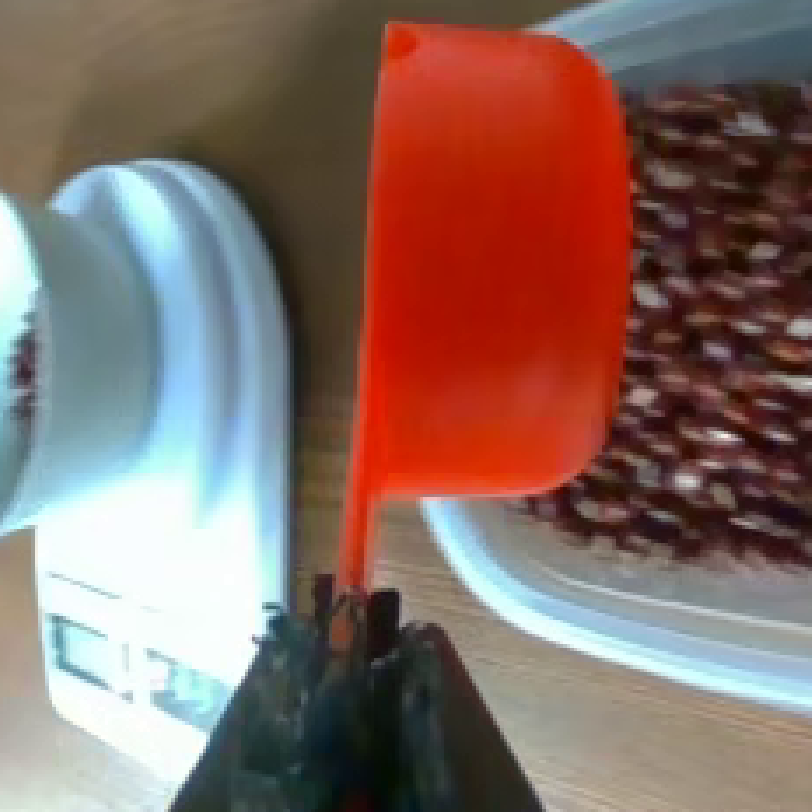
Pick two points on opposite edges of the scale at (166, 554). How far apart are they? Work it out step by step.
Real span ≈ 22.1 cm
Edge pixels: (162, 162), (162, 771)
Span in the image = 771 − 162 = 609 px
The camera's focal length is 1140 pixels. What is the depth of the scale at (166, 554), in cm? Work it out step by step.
Depth = focal length × real span / span in the image = 1140 × 22.1 / 609 = 41.4 cm
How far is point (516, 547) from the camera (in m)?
0.222
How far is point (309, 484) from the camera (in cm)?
37.9
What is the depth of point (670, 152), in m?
0.219
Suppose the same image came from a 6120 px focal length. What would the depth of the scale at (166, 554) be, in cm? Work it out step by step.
Depth = focal length × real span / span in the image = 6120 × 22.1 / 609 = 222.1 cm
